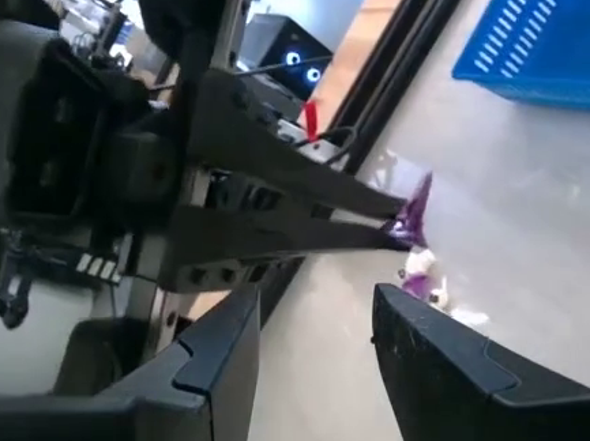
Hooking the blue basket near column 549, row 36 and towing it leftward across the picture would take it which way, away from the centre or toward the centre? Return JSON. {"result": "toward the centre"}
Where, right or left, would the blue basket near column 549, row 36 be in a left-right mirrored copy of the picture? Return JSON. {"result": "left"}
